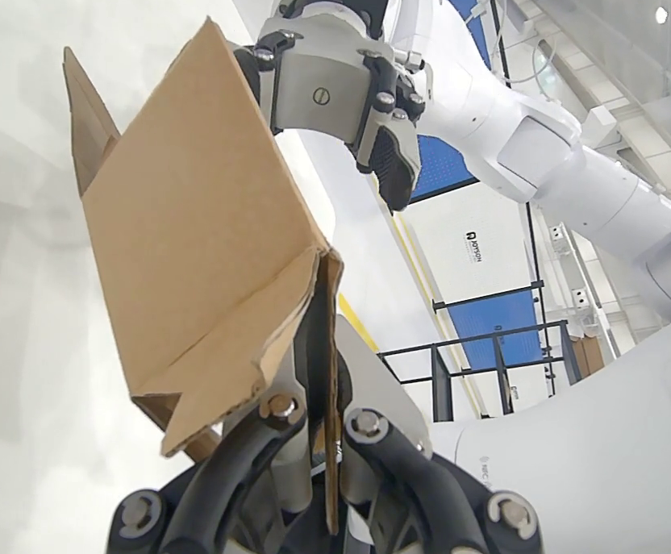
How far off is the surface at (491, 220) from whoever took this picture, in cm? 358.0 centimeters from the camera.
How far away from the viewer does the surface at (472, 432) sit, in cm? Its depth is about 50.5 centimeters.
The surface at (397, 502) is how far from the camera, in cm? I'd say 7.4 centimeters.
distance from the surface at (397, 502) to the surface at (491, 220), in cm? Roughly 381.7 centimeters.
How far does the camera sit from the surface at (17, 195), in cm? The camera is 23.4 centimeters from the surface at (17, 195).
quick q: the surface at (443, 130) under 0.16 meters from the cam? Nope
